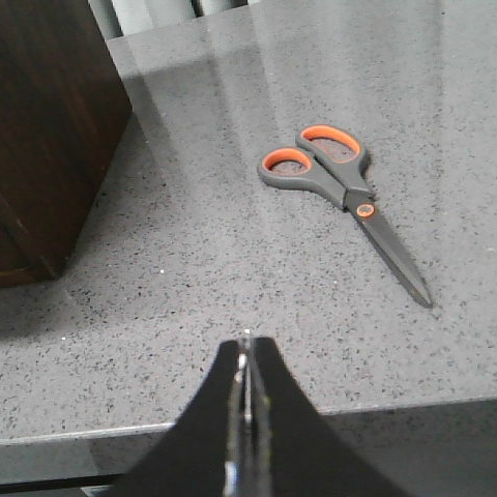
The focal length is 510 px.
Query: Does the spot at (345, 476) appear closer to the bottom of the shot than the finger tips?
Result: Yes
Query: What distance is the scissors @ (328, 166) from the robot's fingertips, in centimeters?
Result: About 27.6 centimeters
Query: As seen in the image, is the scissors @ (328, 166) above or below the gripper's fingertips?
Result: Above
